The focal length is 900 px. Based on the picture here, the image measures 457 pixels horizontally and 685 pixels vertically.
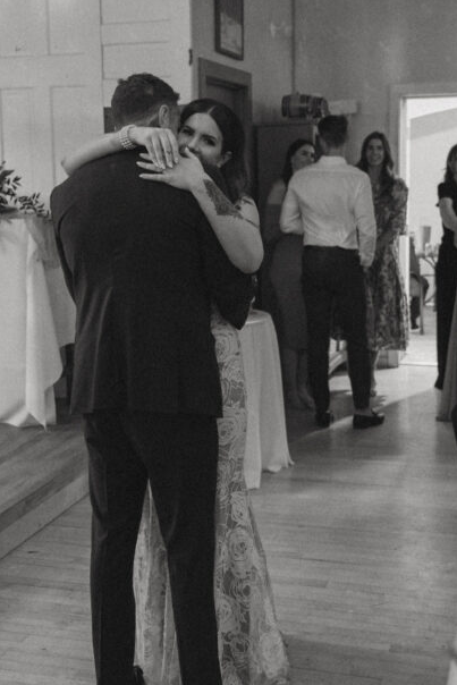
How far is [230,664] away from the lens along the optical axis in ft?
7.81

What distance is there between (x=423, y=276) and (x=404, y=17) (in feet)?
9.92

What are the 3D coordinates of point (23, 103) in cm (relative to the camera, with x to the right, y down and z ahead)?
(-125, -145, 538)

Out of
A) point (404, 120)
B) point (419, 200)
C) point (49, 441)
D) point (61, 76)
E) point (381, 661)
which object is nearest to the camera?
point (381, 661)

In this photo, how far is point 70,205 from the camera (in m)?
2.00

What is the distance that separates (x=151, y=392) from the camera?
1.99m

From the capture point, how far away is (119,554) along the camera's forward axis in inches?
87.3

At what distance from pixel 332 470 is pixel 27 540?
57.8 inches

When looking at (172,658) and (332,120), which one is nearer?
(172,658)

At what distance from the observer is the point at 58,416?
4746 mm

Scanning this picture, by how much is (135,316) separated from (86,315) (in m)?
0.14

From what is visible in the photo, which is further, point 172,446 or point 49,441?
point 49,441

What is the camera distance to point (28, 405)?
4.39 metres

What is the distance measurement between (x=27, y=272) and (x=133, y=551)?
235cm

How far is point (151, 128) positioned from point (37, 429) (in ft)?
9.16

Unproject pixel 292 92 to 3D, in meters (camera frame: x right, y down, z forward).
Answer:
(0.50, -1.97, 6.92)

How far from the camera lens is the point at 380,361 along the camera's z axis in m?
6.69

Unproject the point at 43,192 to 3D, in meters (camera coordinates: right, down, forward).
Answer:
(-1.11, -0.91, 5.36)

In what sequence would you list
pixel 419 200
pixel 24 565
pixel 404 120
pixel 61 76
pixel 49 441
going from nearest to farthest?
pixel 24 565 < pixel 49 441 < pixel 61 76 < pixel 404 120 < pixel 419 200

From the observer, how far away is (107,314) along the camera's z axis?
2.00 metres

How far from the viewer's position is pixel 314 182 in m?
4.81

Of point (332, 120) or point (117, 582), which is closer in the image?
point (117, 582)

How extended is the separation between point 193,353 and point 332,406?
3604mm
